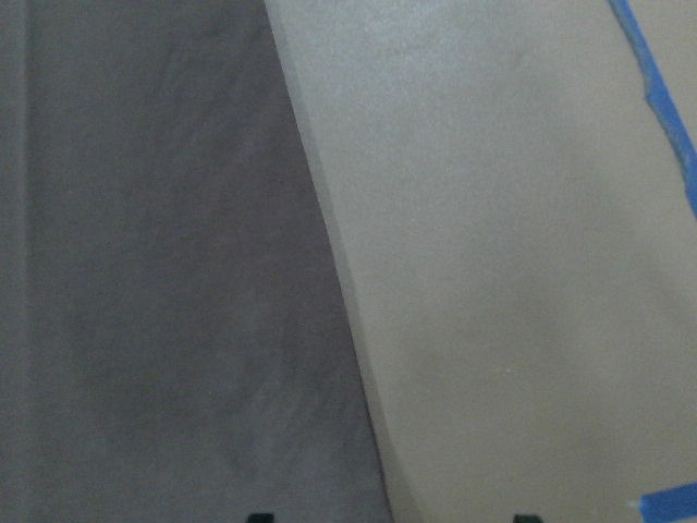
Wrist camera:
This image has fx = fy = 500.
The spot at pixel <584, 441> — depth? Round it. 17 centimeters
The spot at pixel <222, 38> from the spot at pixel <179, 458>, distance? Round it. 18 centimeters
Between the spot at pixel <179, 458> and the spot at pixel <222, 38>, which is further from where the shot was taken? the spot at pixel <222, 38>
